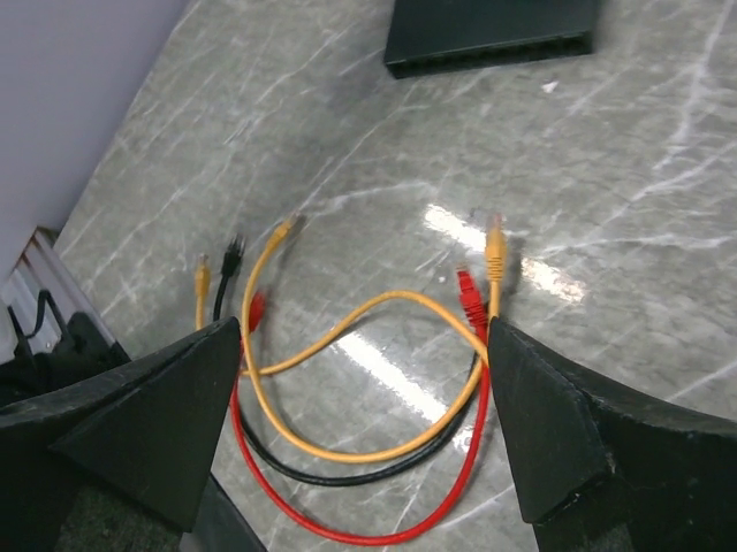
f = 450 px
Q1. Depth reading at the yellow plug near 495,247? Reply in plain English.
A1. The yellow plug near 495,247 sits about 28.8 centimetres away.

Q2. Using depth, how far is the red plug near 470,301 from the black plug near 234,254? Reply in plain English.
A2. Estimated: 24.4 centimetres.

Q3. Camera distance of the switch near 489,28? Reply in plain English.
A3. The switch near 489,28 sits about 33.2 centimetres away.

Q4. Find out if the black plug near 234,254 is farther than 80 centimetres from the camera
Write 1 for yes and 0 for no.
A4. 0

